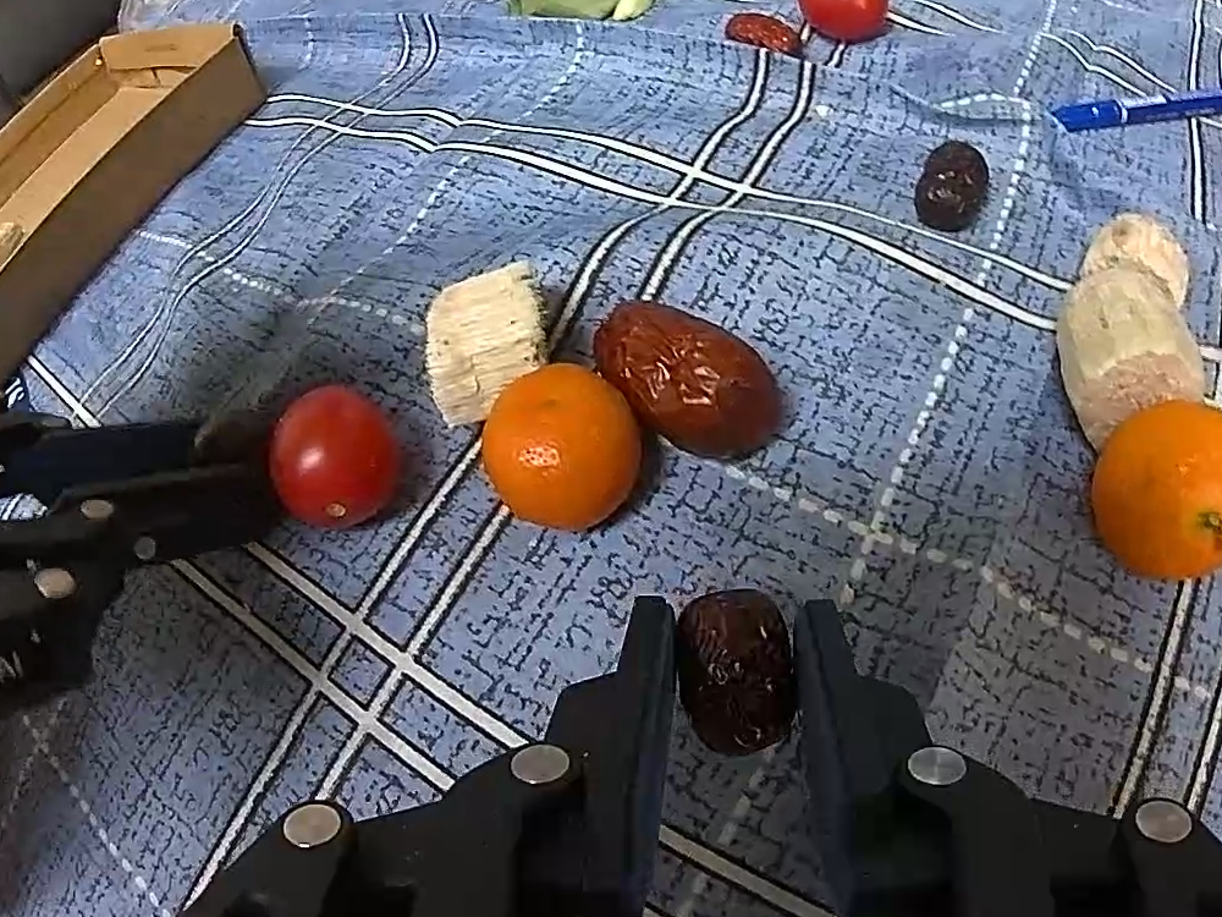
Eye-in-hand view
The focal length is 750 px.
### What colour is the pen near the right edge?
Blue

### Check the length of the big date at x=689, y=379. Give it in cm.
4cm.

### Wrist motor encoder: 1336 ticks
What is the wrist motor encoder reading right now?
1336 ticks

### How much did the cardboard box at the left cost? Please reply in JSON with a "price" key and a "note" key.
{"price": null, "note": "The photo doesn't show what the box cost, so I can't tell."}

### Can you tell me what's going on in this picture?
A black gripper has its two jaws on either side of a dark, wrinkled date on a blue patterned cloth, with orange citrus fruits, tomatoes, other dried dates, pale cut pieces, a pen and a cardboard box around it.

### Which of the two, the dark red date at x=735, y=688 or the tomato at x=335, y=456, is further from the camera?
The tomato.

